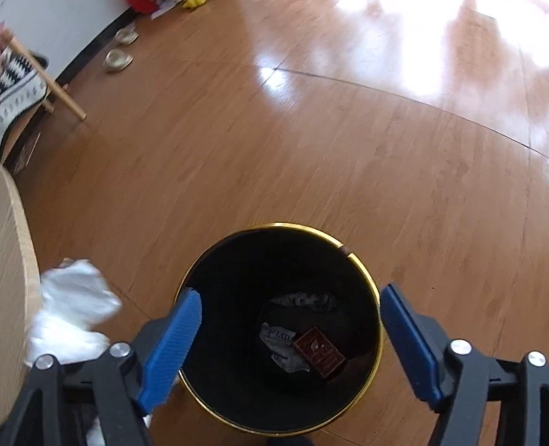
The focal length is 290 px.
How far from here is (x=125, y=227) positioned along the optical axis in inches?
28.91

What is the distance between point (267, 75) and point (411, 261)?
0.695 meters

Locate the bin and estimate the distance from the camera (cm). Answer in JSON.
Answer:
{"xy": [281, 333], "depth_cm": 47.7}

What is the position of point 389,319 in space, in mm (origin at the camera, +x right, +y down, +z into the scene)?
(42, 36, 96)

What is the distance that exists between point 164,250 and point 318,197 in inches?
15.35

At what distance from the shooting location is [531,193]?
48.0 centimetres

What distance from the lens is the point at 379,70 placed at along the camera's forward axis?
2.395 feet

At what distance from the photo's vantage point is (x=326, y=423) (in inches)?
9.09

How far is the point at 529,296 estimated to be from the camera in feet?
1.343

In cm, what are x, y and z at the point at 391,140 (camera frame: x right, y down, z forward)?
(28.1, -20.0, 62.9)

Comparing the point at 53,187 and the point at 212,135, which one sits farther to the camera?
the point at 53,187

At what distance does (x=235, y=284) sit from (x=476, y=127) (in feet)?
2.281

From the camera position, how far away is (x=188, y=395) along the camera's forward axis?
517 millimetres

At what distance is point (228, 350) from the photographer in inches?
16.46

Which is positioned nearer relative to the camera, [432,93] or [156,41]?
[432,93]

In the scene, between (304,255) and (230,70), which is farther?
(230,70)

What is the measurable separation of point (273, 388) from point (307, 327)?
4.80 inches

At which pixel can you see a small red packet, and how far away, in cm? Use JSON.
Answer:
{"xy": [319, 352], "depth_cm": 44.8}

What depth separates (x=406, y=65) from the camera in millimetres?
716
